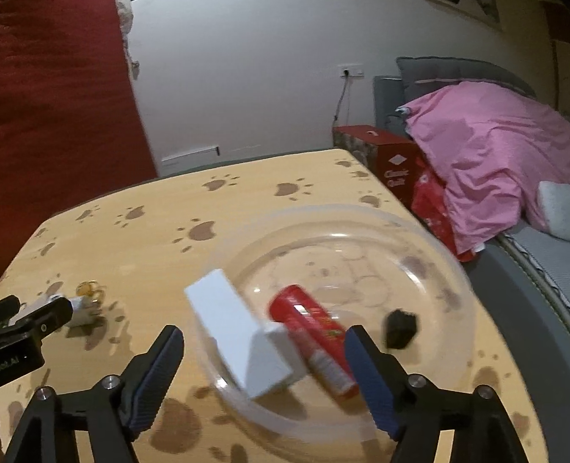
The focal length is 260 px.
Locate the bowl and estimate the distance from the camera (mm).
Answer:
[349,232], 289 mm

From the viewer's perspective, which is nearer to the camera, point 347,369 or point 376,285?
point 347,369

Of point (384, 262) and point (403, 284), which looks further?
point (384, 262)

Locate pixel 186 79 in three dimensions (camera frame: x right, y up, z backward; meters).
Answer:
(-0.583, 0.967, -1.348)

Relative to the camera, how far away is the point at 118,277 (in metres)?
0.265

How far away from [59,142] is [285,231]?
34.00 inches

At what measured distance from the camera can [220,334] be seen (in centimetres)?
14.7

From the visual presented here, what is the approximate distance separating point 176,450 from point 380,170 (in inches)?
53.24

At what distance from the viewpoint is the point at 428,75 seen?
1266mm

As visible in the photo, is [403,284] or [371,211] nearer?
[403,284]

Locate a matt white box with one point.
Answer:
(239,334)

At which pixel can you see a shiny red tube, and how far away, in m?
[315,334], 0.160 m

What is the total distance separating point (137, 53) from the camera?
117.7cm

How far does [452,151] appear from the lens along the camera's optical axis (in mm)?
1002

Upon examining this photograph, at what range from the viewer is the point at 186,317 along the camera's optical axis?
0.704ft

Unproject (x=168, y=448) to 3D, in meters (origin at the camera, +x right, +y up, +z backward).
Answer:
(-0.077, -0.145, -0.118)

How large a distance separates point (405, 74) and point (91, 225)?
5.753 ft

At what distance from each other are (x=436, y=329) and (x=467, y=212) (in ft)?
3.398

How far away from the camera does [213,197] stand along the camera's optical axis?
398mm

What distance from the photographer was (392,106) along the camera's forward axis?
1.495 meters
